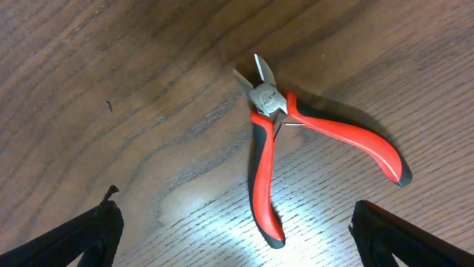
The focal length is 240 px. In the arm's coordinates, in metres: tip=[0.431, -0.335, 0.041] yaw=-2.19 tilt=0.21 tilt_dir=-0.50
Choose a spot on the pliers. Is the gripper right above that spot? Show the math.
Pliers: at (344, 130)
Going straight down, the gripper lands at: (237, 174)
Offset right in the picture ≈ 0.054 m
Offset up in the picture ≈ 0.031 m
Picture right, in the arm's axes = (cos(yaw), sin(yaw)) = (cos(-2.19), sin(-2.19)) = (-0.580, -0.814)
Picture up, in the arm's axes = (-sin(yaw), cos(yaw)) = (0.814, -0.580)
Move = offset right × picture right + offset up × picture up = 0.054 × (-0.580, -0.814) + 0.031 × (0.814, -0.580) = (-0.006, -0.062) m
Goal = tip + move = (0.431, -0.335) + (-0.006, -0.062) = (0.425, -0.397) m
Length of the move = √((-0.006)² + (-0.062)²) = 0.062 m
Lined up (within 0.02 m)? 0.062 ≥ 0.02, so no
